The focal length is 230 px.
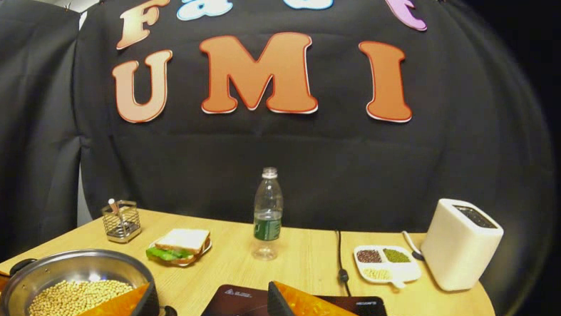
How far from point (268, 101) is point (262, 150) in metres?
0.174

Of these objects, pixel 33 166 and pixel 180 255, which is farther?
pixel 33 166

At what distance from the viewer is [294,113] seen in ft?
2.214

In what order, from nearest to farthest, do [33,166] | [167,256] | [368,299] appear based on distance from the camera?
[368,299]
[167,256]
[33,166]

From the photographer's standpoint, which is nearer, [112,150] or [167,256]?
[167,256]

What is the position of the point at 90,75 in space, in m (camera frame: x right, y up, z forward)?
(-0.729, 0.441, 0.644)

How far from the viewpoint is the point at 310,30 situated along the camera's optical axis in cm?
61.1

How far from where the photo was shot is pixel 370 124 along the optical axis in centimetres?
66.1

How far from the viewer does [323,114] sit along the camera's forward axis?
2.206 ft

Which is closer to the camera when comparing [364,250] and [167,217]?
[364,250]

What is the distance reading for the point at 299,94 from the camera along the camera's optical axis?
657mm

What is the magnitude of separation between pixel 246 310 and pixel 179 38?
870mm

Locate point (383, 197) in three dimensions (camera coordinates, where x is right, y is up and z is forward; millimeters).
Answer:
(349, -130, 691)

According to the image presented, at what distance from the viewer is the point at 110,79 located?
0.672 metres

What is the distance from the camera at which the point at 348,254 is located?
51.9cm

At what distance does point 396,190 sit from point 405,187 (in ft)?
0.125

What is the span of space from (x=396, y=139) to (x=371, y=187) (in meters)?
0.191

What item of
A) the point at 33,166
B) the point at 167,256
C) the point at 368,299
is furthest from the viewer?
the point at 33,166

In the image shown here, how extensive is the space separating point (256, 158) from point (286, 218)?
248mm

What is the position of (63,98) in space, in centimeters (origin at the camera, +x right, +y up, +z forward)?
(-84.0, 33.8, 58.4)

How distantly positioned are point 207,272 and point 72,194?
0.725 meters

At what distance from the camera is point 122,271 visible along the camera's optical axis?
28.2 centimetres

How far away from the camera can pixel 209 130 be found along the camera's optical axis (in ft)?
2.340
